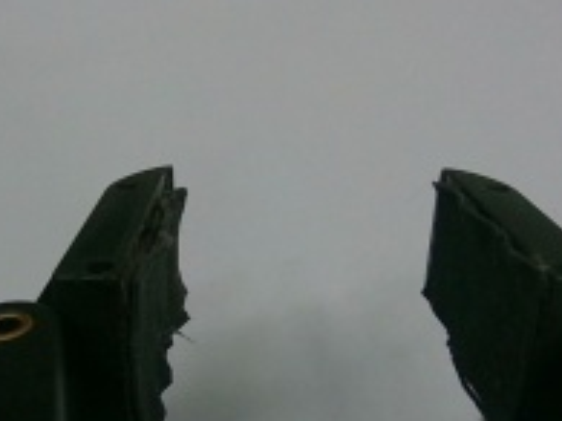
- Which sits further from the lens, the spot at column 53, row 309 or the spot at column 327, row 393?
= spot at column 327, row 393
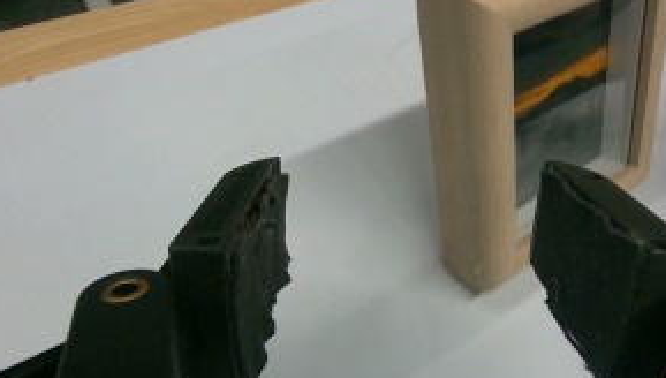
- Which sits further from the lens, the spot at column 21, row 21 or the spot at column 70, row 176?
= spot at column 21, row 21
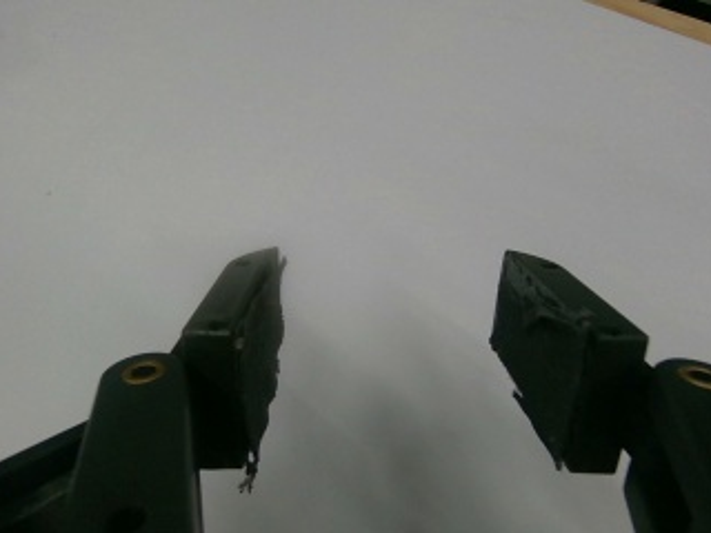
- Which sits further from the lens, the spot at column 405, row 65 or the spot at column 481, row 323?
= spot at column 405, row 65
